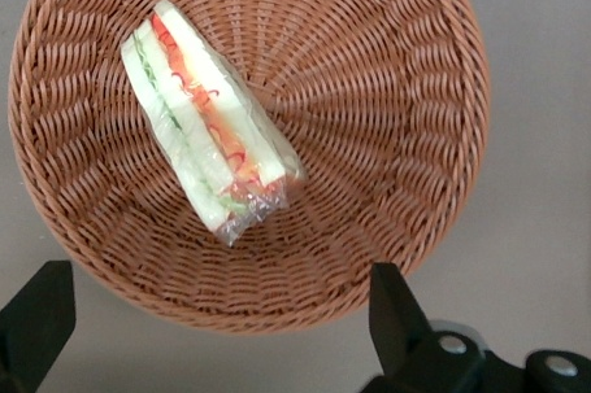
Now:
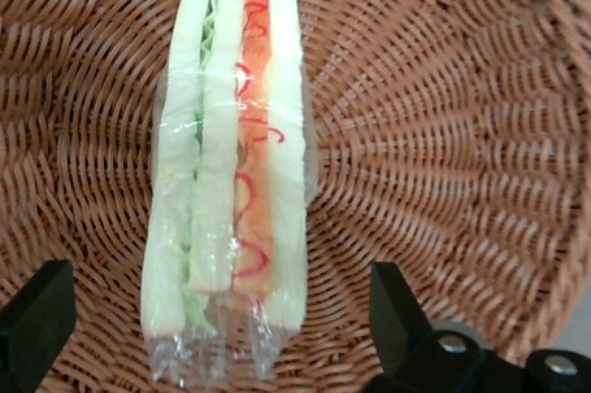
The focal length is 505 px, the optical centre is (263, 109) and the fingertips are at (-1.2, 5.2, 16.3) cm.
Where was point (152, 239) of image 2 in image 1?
[185, 186]
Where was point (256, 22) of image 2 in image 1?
[168, 43]
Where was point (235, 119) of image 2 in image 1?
[189, 103]
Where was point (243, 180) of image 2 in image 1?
[212, 128]
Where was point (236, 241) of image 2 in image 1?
[225, 158]
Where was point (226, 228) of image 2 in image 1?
[217, 155]
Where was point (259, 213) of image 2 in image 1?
[226, 137]
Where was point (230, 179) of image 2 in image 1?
[205, 133]
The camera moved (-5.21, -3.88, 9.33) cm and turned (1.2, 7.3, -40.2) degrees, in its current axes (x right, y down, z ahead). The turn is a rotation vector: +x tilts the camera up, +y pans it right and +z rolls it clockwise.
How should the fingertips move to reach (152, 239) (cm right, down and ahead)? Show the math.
Same point in image 1: (185, 186)
Lens distortion: small
With the camera's turn undone = (185, 186) rotated by (-1.2, -7.3, 40.2) degrees = (86, 105)
Disparity in y = 105 − 239 = -134 px
Pixels from centre = 105 − 109 = -4 px
Depth = (focal length × move down − pixels from centre × move ahead) ÷ disparity = (505 × (-3.88) − (-4) × 9.33) ÷ (-134) = (-1959.4 − (-37.32)) ÷ (-134) = -1922.08 ÷ (-134) = 14.3 cm
Right of the camera = (x − centre x) × depth ÷ focal length = (152 − 263) × 14.3 ÷ 505 = -3.1 cm
Down from the camera = (y − centre y) × depth ÷ focal length = (239 − 109) × 14.3 ÷ 505 = 3.7 cm
From the fingertips = (right, down, depth) − fingertips = (-3.1, 3.7, 14.3) − (-1.2, 5.2, 16.3) = (-1.9, -1.5, -2.0) cm
Between the fingers? no
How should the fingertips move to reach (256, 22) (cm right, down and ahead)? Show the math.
Same point in image 1: (168, 43)
Lens distortion: small
With the camera's turn undone = (168, 43) rotated by (-1.2, -7.3, 40.2) degrees = (169, -17)
Disparity in x = 169 − 256 = -87 px
Pixels from centre = 169 − 263 = -94 px
Depth = (focal length × move right − pixels from centre × move ahead) ÷ disparity = (505 × (-5.21) − (-94) × 9.33) ÷ (-87) = (-2631.05 − (-877.02)) ÷ (-87) = -1754.03 ÷ (-87) = 20.2 cm
Right of the camera = (x − centre x) × depth ÷ focal length = (256 − 263) × 20.2 ÷ 505 = -0.3 cm
Down from the camera = (y − centre y) × depth ÷ focal length = (22 − 109) × 20.2 ÷ 505 = -3.5 cm
From the fingertips = (right, down, depth) − fingertips = (-0.3, -3.5, 20.2) − (-1.2, 5.2, 16.3) = (0.9, -8.7, 3.9) cm
Between the fingers? no
